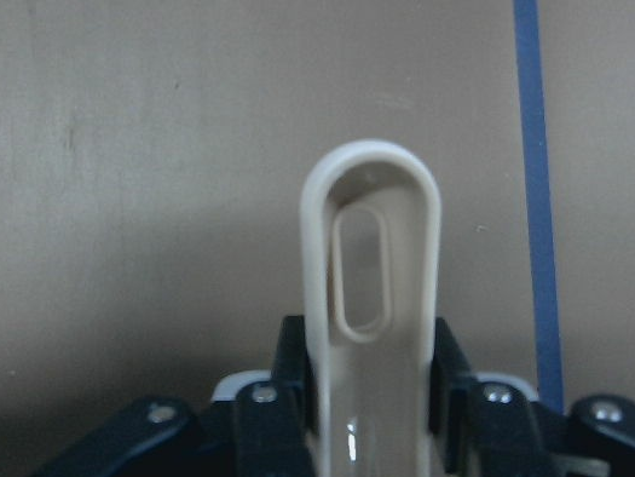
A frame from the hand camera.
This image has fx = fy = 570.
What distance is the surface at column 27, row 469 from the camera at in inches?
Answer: 8.0
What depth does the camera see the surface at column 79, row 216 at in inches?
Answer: 8.1
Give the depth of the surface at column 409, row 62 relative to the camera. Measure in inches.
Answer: 8.4
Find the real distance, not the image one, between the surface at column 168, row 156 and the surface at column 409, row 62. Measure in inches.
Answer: 3.8
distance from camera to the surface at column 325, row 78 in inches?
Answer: 8.3
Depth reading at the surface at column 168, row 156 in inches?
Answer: 8.2
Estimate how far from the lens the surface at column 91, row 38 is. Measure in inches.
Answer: 8.1
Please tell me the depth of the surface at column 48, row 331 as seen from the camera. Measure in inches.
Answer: 8.1
